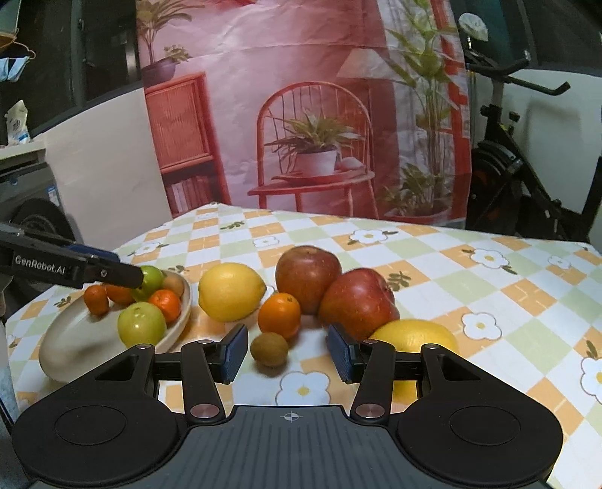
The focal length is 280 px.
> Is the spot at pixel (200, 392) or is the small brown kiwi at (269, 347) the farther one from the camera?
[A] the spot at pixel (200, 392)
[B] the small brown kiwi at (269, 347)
B
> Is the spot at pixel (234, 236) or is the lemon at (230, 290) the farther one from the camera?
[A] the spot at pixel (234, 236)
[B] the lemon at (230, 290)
A
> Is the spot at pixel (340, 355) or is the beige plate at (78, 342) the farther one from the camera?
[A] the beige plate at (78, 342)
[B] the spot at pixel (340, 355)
A
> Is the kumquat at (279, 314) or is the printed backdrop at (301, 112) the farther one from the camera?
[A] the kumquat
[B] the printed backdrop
B
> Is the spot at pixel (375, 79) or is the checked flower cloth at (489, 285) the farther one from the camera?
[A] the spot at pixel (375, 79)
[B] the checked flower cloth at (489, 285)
A
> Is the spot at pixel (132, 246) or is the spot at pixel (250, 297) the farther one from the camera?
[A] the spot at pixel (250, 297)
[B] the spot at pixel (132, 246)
B
